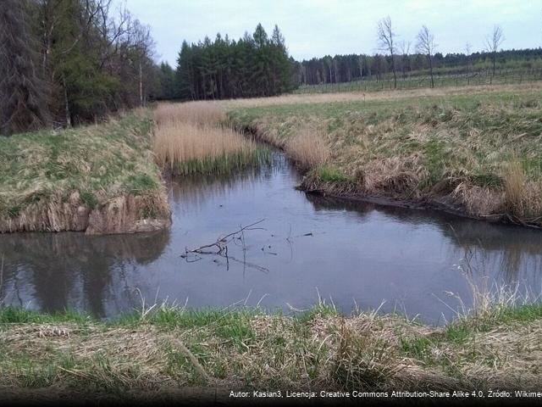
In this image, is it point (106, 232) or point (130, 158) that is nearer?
point (106, 232)

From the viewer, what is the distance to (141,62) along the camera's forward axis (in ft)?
133

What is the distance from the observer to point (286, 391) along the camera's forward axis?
9.86 ft

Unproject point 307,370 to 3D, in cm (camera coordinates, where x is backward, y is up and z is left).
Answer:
(-321, -105, -23)

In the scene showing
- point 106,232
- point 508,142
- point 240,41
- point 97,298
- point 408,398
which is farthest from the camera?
point 240,41

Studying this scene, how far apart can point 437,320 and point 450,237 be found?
3.89 meters

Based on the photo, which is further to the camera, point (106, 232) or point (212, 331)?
point (106, 232)

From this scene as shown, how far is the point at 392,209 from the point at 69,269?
6614 mm

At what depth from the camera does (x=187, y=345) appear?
11.8 ft

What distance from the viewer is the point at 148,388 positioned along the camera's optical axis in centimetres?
302

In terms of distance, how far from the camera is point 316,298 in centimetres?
595

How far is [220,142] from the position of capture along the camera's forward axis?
54.2 ft

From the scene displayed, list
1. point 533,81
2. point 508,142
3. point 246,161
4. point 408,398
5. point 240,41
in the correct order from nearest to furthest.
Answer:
point 408,398
point 508,142
point 246,161
point 533,81
point 240,41

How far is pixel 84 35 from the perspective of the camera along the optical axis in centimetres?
2584

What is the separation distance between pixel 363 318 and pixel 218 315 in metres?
1.21

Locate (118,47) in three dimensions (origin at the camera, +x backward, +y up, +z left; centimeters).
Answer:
(-3297, 1015, 999)

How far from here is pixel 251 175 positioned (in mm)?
15458

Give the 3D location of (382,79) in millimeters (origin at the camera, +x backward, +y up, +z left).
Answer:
(-72178, 17474, -15656)

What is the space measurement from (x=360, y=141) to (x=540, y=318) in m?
10.8

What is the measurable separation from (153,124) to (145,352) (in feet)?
62.6

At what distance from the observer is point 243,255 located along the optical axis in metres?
7.84

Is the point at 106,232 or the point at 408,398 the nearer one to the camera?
the point at 408,398

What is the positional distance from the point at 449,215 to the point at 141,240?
598 cm
